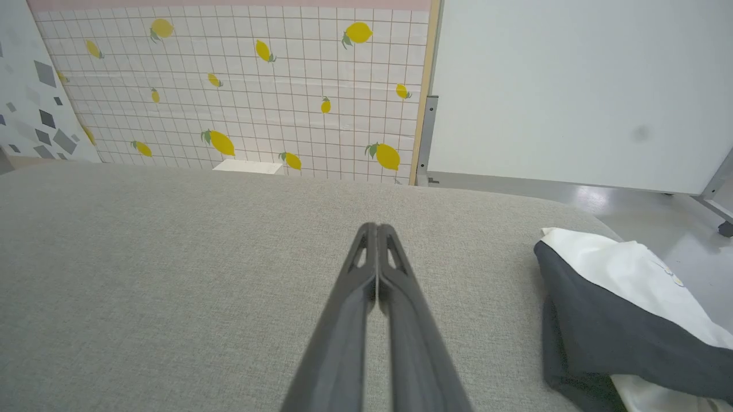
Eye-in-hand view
Question: How far off is pixel (125,303) from whoever took this picture?
Answer: around 24.9cm

Question: How far off is the garment located at (618,309) from whoever took this picture?
Answer: around 21.8cm

Question: How far off is pixel (521,133) from whoever took this picture?
Answer: around 100.0cm

Question: How far off is pixel (221,92) from whoever took this picture?
Answer: around 91.2cm

Question: How far off is pixel (192,203) from whoever took this picture?
Answer: around 38.7cm

Question: How far off is pixel (654,40) from whoever took this picture?
Answer: around 79.3cm

Question: Is pixel (478,289) or is pixel (517,113) the farther one from the camera?
Answer: pixel (517,113)

